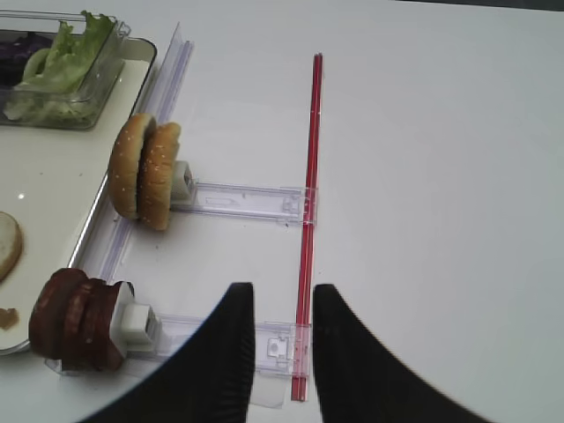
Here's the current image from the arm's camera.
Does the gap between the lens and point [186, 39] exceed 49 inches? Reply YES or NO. NO
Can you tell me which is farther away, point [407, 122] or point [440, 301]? Point [407, 122] is deeper.
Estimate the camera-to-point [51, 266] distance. 13.9 inches, roughly.
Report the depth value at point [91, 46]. Roughly 17.7 inches.
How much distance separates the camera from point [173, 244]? Its depth is about 14.5 inches.
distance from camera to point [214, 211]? Its depth is about 15.4 inches.
